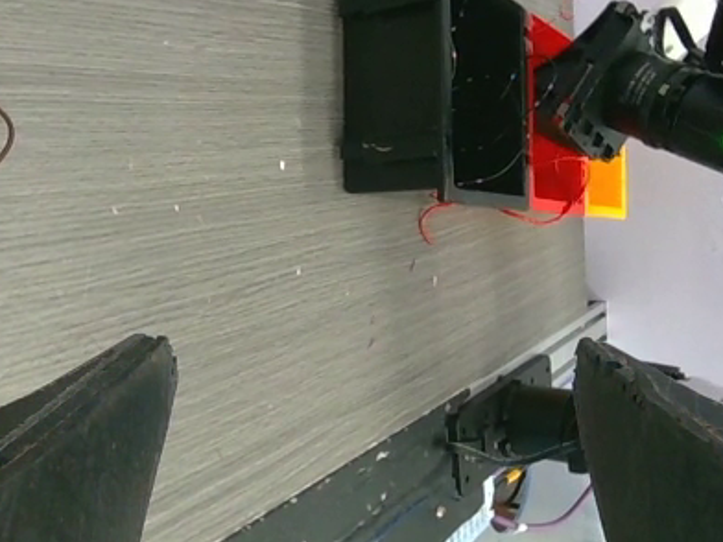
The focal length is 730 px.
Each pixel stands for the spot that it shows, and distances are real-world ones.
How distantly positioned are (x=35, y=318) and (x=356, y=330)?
0.218 meters

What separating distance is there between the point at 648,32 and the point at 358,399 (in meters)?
0.314

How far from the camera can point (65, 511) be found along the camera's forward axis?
98mm

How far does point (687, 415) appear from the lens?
94 millimetres

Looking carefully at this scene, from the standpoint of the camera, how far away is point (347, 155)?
448 millimetres

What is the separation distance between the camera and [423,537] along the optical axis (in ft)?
1.758

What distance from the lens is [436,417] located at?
55.3 cm

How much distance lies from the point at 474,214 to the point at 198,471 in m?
0.331

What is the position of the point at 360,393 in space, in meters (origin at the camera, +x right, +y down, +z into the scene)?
(0.000, 0.080, 0.474)

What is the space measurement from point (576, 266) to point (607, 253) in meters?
0.081

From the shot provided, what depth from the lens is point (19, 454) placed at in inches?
3.37

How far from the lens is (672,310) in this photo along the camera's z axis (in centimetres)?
84.0

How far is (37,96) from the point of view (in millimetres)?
291

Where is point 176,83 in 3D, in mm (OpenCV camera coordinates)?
(-88, -90, 347)

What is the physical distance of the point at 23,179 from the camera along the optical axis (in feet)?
0.942

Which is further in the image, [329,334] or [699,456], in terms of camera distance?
[329,334]

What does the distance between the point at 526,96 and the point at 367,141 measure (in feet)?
0.425

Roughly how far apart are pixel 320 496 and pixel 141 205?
0.213m

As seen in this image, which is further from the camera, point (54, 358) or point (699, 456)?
point (54, 358)

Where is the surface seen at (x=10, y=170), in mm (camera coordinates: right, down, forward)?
(-136, -39, 283)

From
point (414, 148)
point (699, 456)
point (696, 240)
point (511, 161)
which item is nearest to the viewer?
point (699, 456)

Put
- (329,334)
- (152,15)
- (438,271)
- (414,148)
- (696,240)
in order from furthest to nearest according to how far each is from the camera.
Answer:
(696,240), (438,271), (329,334), (414,148), (152,15)

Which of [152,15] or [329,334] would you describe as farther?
[329,334]
